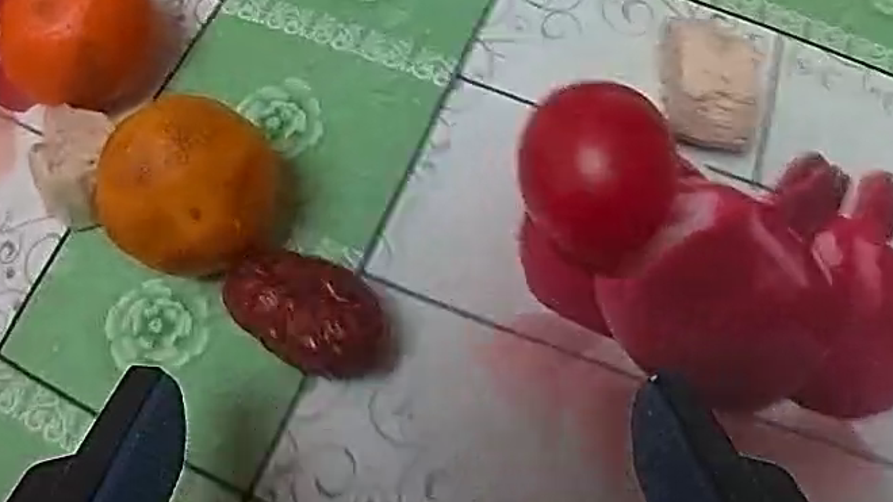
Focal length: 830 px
<question>Taking horizontal pixel position as a number rising toward the right, does the red tomato at (598, 156) score lower than the dried red date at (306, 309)?</question>
<answer>No.</answer>
<question>If the red tomato at (598, 156) is towed to the right on screen, is it being pulled toward the dried red date?</question>
<answer>No.</answer>
